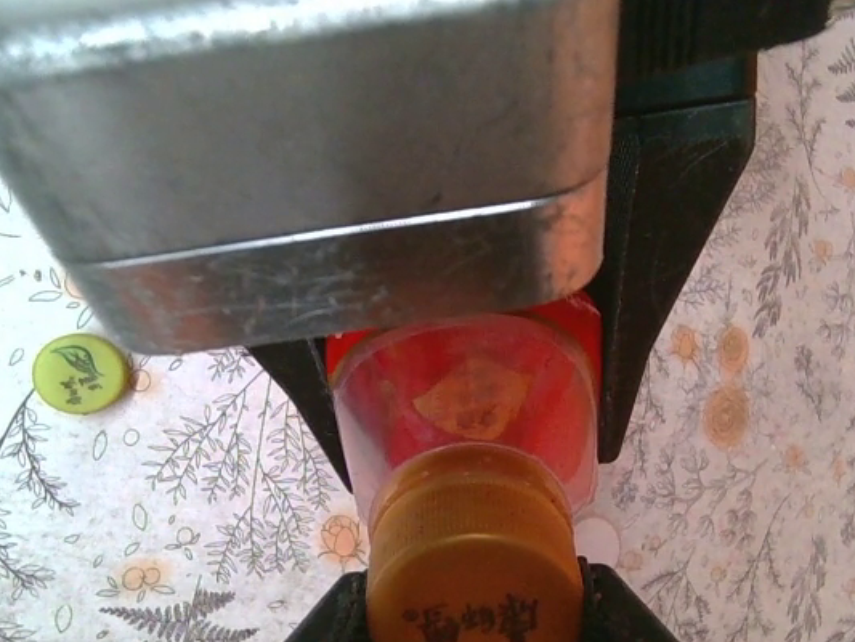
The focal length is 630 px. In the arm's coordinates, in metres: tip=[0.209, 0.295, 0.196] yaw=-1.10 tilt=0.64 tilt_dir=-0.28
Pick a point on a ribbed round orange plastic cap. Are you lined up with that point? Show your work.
Ribbed round orange plastic cap: at (475, 591)
Going straight down, the gripper lands at: (471, 597)
Error right in the picture ≈ -0.005 m
Error up in the picture ≈ 0.006 m
Picture right, in the arm's axes = (cos(yaw), sin(yaw)) = (cos(-1.10), sin(-1.10)) = (0.454, -0.891)
Picture up, in the arm's axes = (-sin(yaw), cos(yaw)) = (0.891, 0.454)
Move = error right × picture right + error up × picture up = -0.005 × (0.454, -0.891) + 0.006 × (0.891, 0.454) = (0.003, 0.007) m
Target = tip + move = (0.209, 0.295) + (0.003, 0.007) = (0.212, 0.302) m
Distance to move = √(0.003² + 0.007²) = 0.008 m
Lined up (within 0.02 m)? 0.008 < 0.02, so yes
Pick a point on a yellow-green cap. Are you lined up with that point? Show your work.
Yellow-green cap: at (79, 373)
Going straight down, the gripper lands at: (471, 597)
Error right in the picture ≈ -0.067 m
Error up in the picture ≈ 0.038 m
Picture right, in the arm's axes = (cos(yaw), sin(yaw)) = (cos(-1.10), sin(-1.10)) = (0.454, -0.891)
Picture up, in the arm's axes = (-sin(yaw), cos(yaw)) = (0.891, 0.454)
Move = error right × picture right + error up × picture up = -0.067 × (0.454, -0.891) + 0.038 × (0.891, 0.454) = (0.003, 0.077) m
Target = tip + move = (0.209, 0.295) + (0.003, 0.077) = (0.212, 0.372) m
Distance to move = √(0.003² + 0.077²) = 0.077 m
Lined up (within 0.02 m)? 0.077 ≥ 0.02, so no
